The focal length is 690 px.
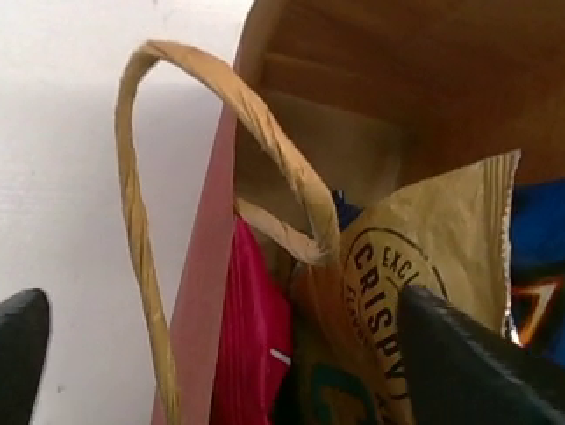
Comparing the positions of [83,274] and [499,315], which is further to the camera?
[83,274]

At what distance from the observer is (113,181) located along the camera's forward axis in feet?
1.334

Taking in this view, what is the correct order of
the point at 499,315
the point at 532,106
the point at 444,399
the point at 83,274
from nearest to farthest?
1. the point at 444,399
2. the point at 499,315
3. the point at 532,106
4. the point at 83,274

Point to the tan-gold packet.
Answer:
[390,334]

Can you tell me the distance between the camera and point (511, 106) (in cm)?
31.0

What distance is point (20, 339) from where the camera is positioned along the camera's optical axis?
127mm

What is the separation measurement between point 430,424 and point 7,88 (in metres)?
0.345

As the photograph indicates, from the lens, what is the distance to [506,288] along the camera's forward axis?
0.151 m

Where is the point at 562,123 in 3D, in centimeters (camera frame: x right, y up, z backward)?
(11.3, 3.6, -27.6)

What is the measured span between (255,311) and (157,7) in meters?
0.279

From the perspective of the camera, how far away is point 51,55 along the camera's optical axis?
1.324 feet

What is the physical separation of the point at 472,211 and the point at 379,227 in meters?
0.029

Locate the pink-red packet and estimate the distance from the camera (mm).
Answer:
(255,406), 203 mm

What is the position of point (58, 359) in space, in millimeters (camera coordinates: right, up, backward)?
(-126, -82, -385)

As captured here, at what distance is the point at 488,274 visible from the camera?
0.153 meters

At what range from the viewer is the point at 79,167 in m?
0.401

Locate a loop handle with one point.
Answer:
[151,281]

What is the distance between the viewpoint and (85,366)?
1.277 ft

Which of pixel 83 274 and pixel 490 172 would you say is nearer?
pixel 490 172
